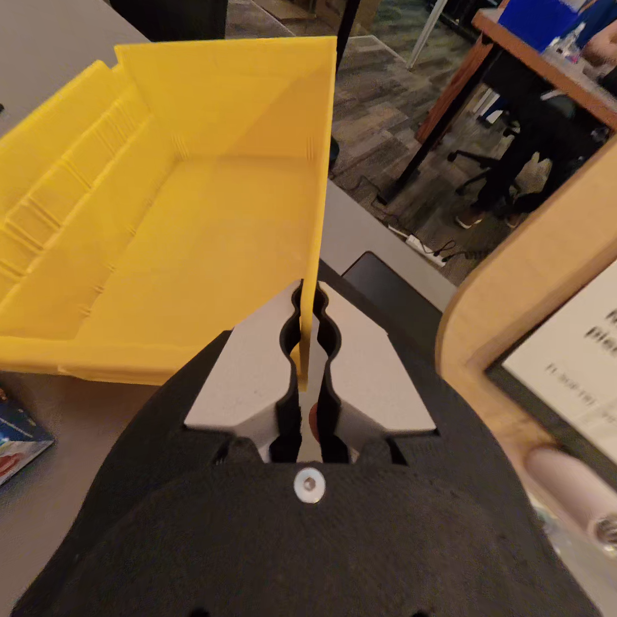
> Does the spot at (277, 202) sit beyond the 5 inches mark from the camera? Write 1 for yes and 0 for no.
1
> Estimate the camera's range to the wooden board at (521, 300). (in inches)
3.7 inches
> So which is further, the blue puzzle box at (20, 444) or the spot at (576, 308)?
the blue puzzle box at (20, 444)
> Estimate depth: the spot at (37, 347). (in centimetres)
13.4 centimetres
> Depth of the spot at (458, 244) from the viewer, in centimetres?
167.5 centimetres
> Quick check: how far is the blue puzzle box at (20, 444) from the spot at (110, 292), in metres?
0.117 metres
